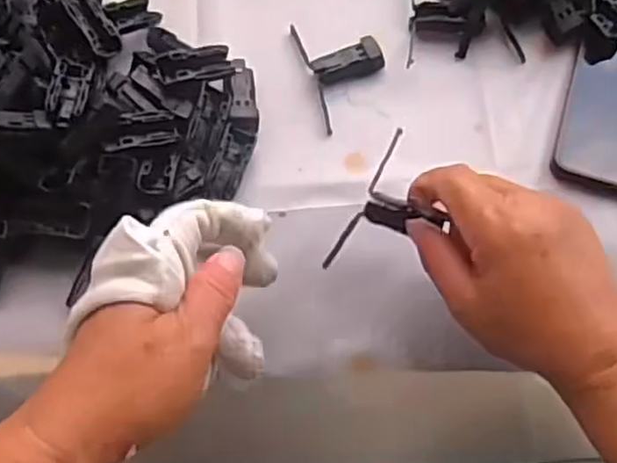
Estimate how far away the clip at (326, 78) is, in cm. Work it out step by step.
Edge pixels: (291, 24), (332, 135)
Actual size ≈ 7.7 cm
Size in the image = sqrt((332 - 291)^2 + (135 - 24)^2) = 118 px
Focal length ≈ 690 px
Distance from the camera = focal length * actual size / size in the image = 690 * 7.7 / 118 = 45.0 cm
